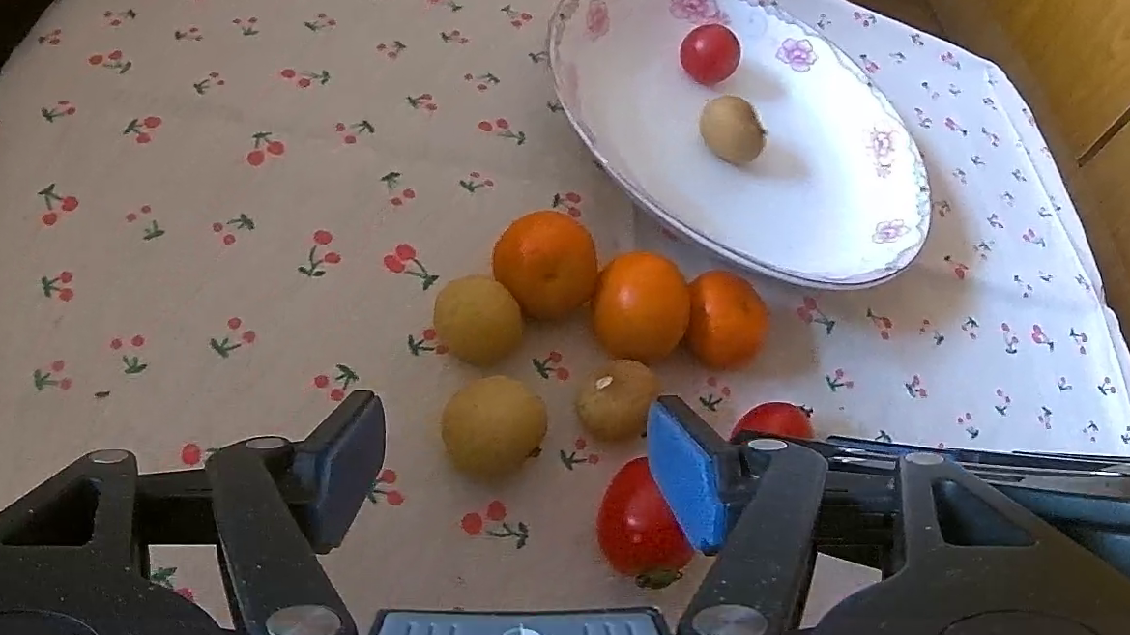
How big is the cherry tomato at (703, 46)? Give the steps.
Actual size ≈ 2.7 cm
Edges: (689, 32), (731, 74)
Size in the image = √((731 - 689)² + (74 - 32)²) = 59 px
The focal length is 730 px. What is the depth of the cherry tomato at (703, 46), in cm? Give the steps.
Distance from the camera = focal length × actual size / size in the image = 730 × 2.7 / 59 = 33.4 cm
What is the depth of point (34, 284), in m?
0.19
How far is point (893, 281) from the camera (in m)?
0.29
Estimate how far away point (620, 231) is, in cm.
26.8
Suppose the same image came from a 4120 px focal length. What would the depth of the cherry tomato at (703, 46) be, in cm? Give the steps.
Distance from the camera = focal length × actual size / size in the image = 4120 × 2.7 / 59 = 188.5 cm
